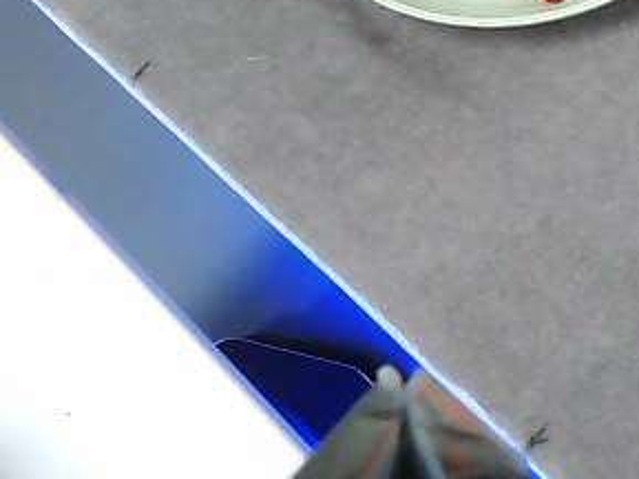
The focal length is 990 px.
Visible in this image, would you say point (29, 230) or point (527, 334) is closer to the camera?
point (527, 334)

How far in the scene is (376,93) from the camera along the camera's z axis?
0.38 m

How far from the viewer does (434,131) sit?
0.37 meters

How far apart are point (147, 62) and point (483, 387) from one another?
0.19 metres

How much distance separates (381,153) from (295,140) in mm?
35

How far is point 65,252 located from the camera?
40.4 cm

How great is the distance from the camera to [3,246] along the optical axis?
412 mm

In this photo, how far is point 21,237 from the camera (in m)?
0.41

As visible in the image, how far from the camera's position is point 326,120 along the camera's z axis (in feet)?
1.27

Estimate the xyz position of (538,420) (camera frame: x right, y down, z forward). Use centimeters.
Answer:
(7.4, 6.2, 33.6)

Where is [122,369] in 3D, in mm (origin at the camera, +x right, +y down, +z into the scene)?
(-73, 49, 384)

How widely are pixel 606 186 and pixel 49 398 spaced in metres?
0.22

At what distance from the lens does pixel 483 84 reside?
373 mm

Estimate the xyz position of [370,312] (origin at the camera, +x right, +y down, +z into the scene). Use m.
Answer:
(0.019, 0.027, 0.363)

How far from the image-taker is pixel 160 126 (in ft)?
1.38

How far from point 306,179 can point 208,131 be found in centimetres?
4.6

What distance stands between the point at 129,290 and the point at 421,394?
28.2cm

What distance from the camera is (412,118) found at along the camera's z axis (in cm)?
37.7

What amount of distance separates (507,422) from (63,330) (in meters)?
0.17
